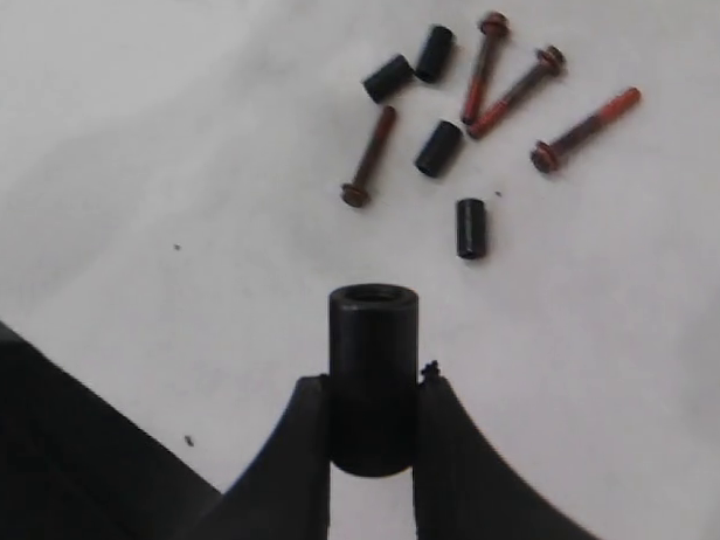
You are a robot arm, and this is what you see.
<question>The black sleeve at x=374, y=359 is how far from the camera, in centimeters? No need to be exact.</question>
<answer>Maybe 11 centimeters.</answer>
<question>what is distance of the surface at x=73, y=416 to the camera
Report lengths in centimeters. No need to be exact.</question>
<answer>That's 43 centimeters.</answer>
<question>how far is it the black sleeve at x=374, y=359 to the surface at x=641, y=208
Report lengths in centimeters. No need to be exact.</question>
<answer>Around 28 centimeters.</answer>
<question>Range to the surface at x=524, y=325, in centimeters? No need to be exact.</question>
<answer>Approximately 34 centimeters.</answer>
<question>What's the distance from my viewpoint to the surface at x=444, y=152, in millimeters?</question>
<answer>Estimated at 370 millimeters.</answer>
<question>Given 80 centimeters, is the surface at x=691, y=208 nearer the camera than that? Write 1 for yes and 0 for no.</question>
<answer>1</answer>
